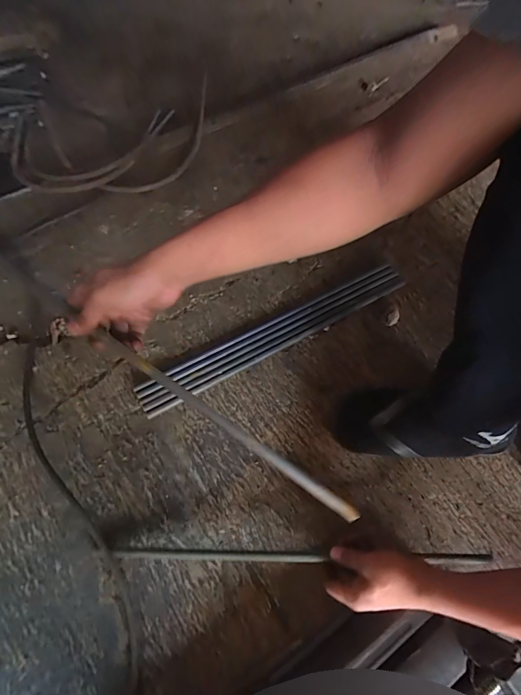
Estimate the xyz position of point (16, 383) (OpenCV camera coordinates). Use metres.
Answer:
(-0.381, 0.065, 0.595)

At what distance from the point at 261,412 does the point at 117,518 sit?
252 mm

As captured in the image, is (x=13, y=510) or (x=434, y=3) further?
(x=434, y=3)

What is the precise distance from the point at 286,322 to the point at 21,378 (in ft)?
1.427

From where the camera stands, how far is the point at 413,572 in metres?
0.327

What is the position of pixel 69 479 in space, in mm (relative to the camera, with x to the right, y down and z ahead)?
(-271, 194, 517)

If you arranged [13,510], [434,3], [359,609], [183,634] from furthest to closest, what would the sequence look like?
[434,3] → [13,510] → [183,634] → [359,609]

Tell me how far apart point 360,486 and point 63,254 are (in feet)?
2.250

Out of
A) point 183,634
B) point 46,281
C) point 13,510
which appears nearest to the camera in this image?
point 183,634

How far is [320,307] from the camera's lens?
2.083 ft

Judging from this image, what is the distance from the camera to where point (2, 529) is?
0.487 m

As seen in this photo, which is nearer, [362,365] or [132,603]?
[132,603]

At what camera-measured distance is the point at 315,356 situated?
0.600 meters

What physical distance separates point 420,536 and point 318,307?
393mm

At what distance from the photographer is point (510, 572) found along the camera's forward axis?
29.2 cm

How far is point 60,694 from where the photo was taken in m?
0.398

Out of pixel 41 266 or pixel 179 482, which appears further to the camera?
pixel 41 266

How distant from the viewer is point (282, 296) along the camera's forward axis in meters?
0.661

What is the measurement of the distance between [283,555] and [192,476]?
0.173 meters

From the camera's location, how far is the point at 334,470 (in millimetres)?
511

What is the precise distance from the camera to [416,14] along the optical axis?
115.6 cm

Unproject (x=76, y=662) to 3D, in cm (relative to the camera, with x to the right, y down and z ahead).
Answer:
(-22.5, 38.9, 41.2)

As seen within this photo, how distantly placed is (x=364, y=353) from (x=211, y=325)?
0.266 m
